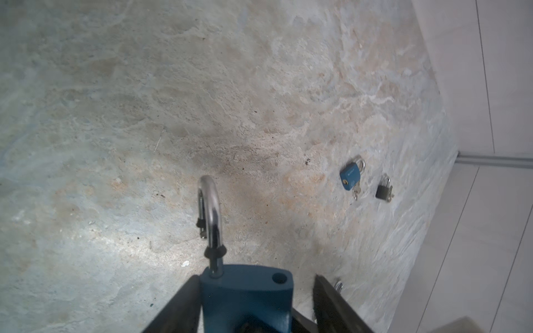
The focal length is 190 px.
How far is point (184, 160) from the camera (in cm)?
20.6
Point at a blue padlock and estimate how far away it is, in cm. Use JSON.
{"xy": [350, 174], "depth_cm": 33.6}
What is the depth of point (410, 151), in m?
0.465
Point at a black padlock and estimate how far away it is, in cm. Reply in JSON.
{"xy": [384, 193], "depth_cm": 41.1}
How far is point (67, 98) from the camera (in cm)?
15.3
